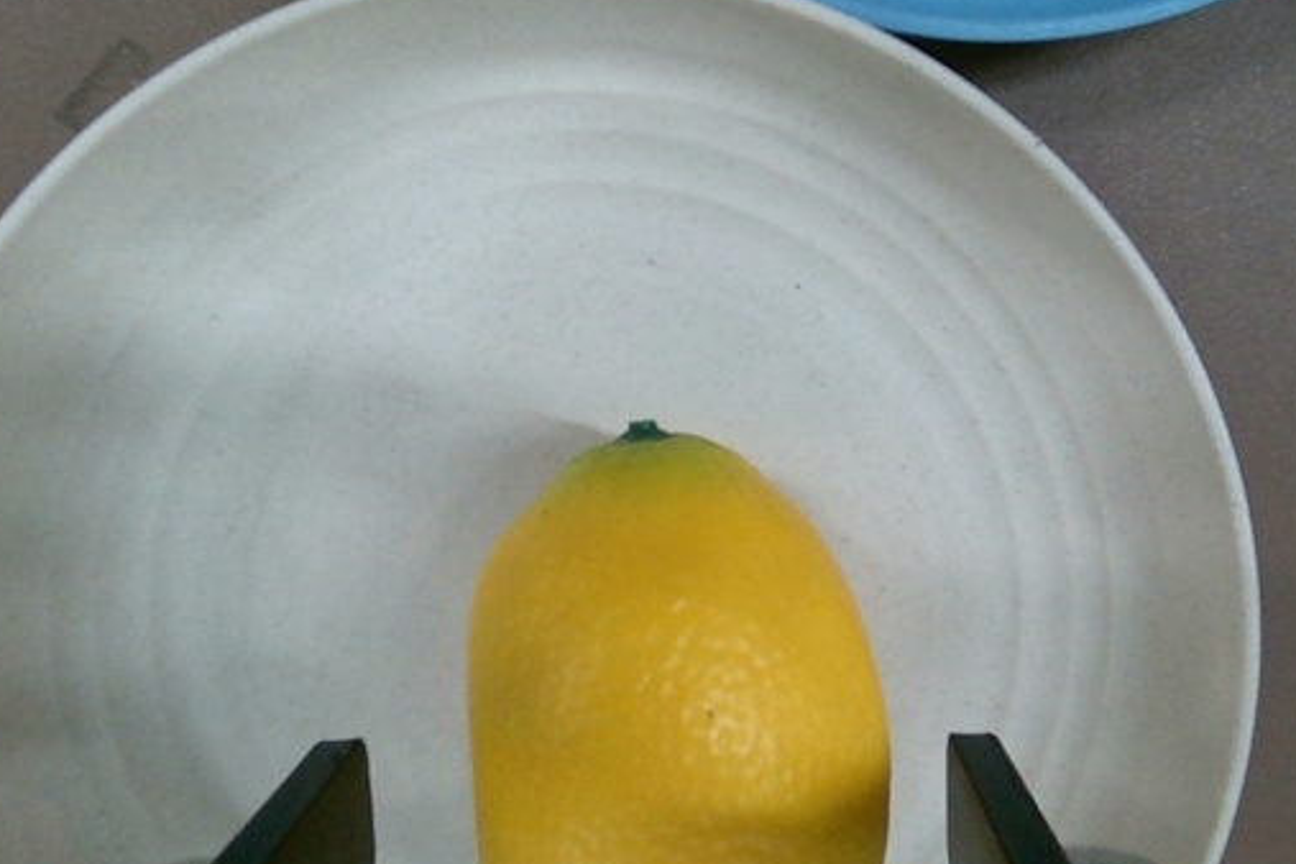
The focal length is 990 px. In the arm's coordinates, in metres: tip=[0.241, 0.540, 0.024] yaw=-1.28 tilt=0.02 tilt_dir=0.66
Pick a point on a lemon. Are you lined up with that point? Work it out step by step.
Lemon: pixel (678, 699)
Spot straight below the gripper: (659, 755)
Error right in the image ≈ 0.006 m
Error up in the image ≈ 0.022 m
Image right, in the arm's axes = (cos(yaw), sin(yaw)) = (cos(-1.28), sin(-1.28)) = (0.287, -0.958)
Image up, in the arm's axes = (-sin(yaw), cos(yaw)) = (0.958, 0.287)
Move = error right * image right + error up * image up = 0.006 * (0.287, -0.958) + 0.022 * (0.958, 0.287) = (0.023, 0.001) m
Target = tip + move = (0.241, 0.540) + (0.023, 0.001) = (0.264, 0.541) m
Distance to move = sqrt(0.023^2 + 0.001^2) = 0.023 m
Lined up (within 0.02 m)? 0.023 >= 0.02, so no
